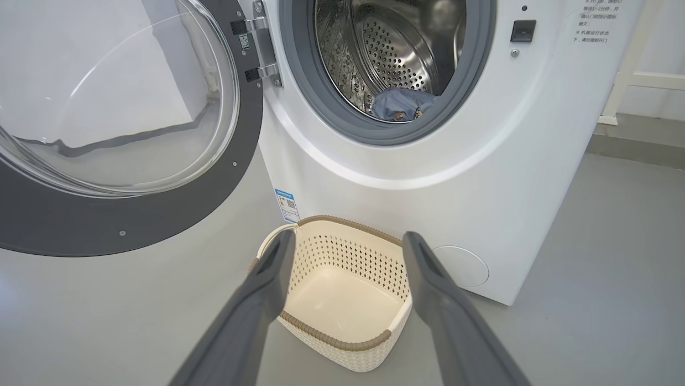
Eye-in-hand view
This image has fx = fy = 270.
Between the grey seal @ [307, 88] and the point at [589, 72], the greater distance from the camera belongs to the grey seal @ [307, 88].
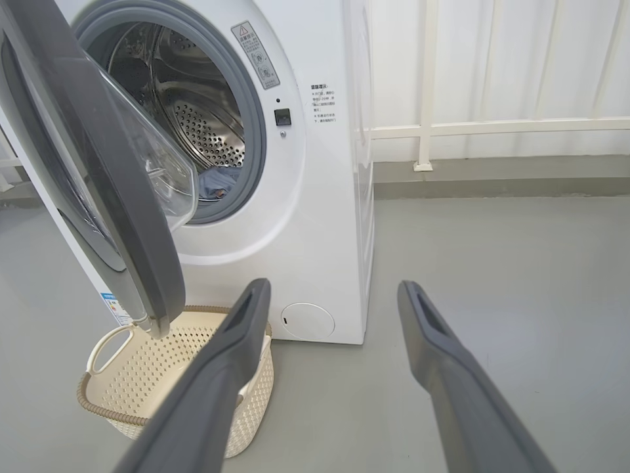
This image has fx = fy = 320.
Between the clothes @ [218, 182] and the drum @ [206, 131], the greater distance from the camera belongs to the drum.
